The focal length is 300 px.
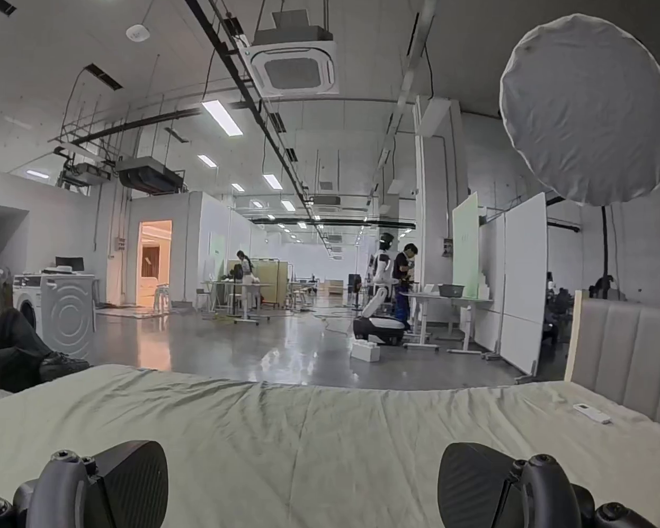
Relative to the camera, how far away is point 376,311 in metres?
4.241

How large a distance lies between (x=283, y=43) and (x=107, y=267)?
20.609ft

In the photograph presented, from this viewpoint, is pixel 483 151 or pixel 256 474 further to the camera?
pixel 483 151

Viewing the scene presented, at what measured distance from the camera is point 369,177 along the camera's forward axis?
26.670 ft

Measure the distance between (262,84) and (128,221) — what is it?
5.687 m

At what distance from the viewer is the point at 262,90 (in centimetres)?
344.8

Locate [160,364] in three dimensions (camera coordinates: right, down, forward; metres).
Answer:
(-1.765, 1.007, 2.682)

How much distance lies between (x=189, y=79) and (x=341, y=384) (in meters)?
6.022

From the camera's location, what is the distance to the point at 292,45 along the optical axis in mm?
2655

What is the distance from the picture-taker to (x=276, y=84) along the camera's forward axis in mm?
3339

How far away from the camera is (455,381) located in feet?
8.217

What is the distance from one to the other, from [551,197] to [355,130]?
19.634 ft

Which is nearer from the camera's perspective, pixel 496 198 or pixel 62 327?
pixel 62 327

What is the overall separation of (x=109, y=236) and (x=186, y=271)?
2.185 meters

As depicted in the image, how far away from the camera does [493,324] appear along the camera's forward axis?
3.478 m

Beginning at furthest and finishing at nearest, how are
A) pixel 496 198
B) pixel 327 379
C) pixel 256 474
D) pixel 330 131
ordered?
1. pixel 330 131
2. pixel 496 198
3. pixel 327 379
4. pixel 256 474

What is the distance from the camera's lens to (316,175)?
331.59 inches

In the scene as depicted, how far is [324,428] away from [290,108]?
23.654 feet

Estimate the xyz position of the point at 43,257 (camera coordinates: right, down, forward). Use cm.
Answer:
(-618.4, -41.3, 460.0)

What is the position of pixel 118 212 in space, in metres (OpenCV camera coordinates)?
(-5.255, -1.487, 6.335)

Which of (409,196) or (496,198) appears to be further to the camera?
(409,196)

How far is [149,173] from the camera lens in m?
5.941

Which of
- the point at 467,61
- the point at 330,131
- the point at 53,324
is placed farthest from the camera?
the point at 330,131
